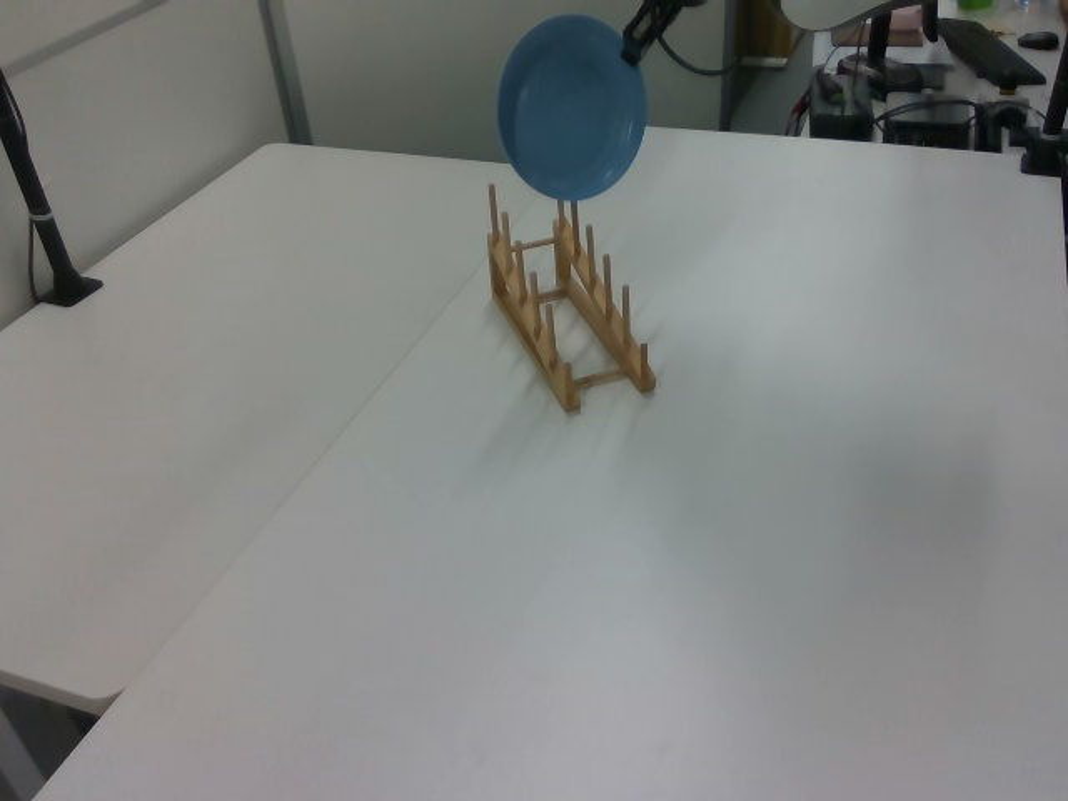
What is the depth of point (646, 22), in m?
1.055
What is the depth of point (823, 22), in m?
0.890
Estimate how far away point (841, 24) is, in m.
0.894
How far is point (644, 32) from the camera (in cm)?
106.9
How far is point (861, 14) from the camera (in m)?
0.883
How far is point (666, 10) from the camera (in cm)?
104.6
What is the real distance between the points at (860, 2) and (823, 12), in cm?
3.1
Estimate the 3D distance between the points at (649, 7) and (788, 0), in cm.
20.3
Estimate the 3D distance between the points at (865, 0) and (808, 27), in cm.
5.3
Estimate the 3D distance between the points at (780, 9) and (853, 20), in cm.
6.4
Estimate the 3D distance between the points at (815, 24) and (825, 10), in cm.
1.8
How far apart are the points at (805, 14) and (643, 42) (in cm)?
21.5
